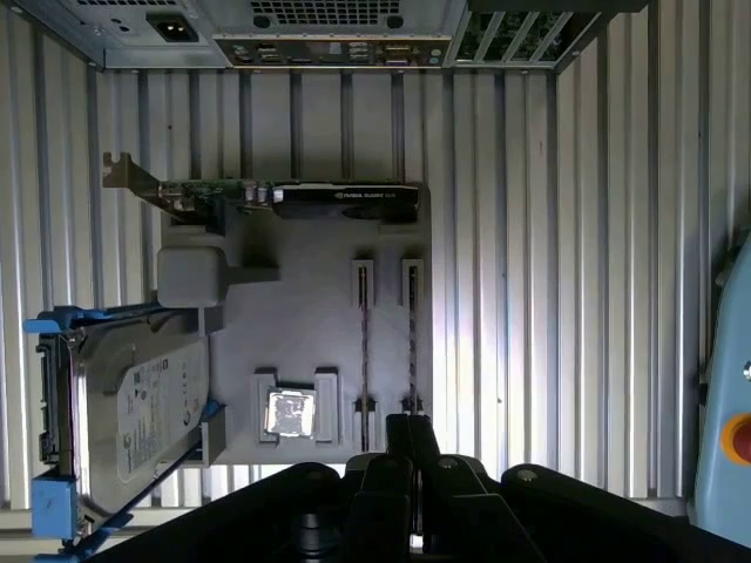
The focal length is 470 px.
the green expansion card/the CPU chip closer to camera: The green expansion card
Distance (the CPU chip at (291, 412), the gray holder tray at (305, 304)): 3.2 in
the gray holder tray range from camera: 13.9 in
